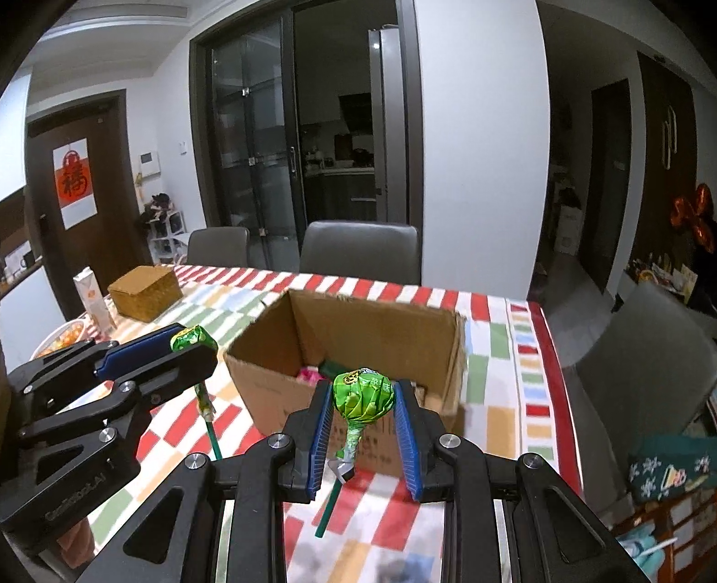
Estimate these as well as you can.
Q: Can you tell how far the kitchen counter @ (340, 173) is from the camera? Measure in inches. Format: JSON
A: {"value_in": 131.1}
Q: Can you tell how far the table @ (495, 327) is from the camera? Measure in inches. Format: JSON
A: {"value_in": 20.4}
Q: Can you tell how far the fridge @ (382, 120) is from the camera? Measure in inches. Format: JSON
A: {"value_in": 54.9}
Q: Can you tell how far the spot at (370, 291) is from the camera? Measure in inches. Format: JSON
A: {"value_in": 26.3}
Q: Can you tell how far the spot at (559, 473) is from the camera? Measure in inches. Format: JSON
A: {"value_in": 9.2}
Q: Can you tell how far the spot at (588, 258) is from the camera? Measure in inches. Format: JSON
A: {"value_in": 92.8}
